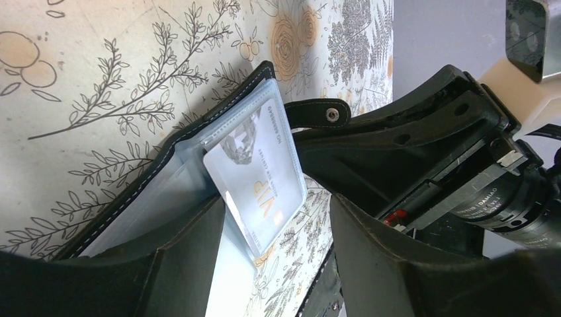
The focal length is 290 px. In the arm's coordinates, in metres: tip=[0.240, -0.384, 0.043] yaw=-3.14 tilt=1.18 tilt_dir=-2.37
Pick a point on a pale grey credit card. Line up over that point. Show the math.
Pale grey credit card: at (254, 171)
Going straight down, the gripper lands at: (251, 192)
Error right in the picture ≈ 0.000 m
Error up in the picture ≈ 0.012 m
Picture right, in the arm's axes = (cos(yaw), sin(yaw)) = (cos(-3.14), sin(-3.14)) = (-1.000, -0.002)
Picture up, in the arm's axes = (-sin(yaw), cos(yaw)) = (0.002, -1.000)
Move = error right · picture right + error up · picture up = 0.000 · (-1.000, -0.002) + 0.012 · (0.002, -1.000) = (0.000, -0.012) m
New position = tip + move = (0.240, -0.384) + (0.000, -0.012) = (0.240, -0.396) m
Length of the move = √(0.000² + (-0.012)²) = 0.012 m
Lined up already (within 0.02 m)? 0.012 < 0.02, so yes
